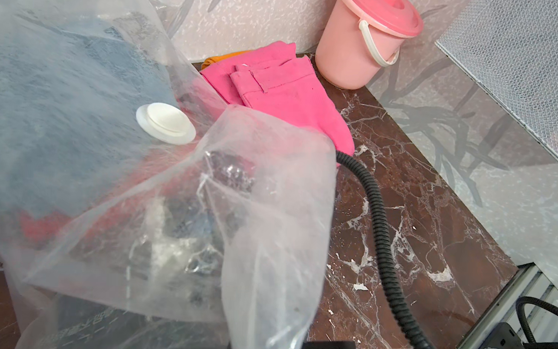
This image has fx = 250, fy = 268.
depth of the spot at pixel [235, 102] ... 0.439 m.
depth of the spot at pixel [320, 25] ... 0.771 m.
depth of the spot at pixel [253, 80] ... 0.446 m.
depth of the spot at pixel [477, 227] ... 0.643 m.
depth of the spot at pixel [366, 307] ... 0.429 m.
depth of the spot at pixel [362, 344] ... 0.396 m.
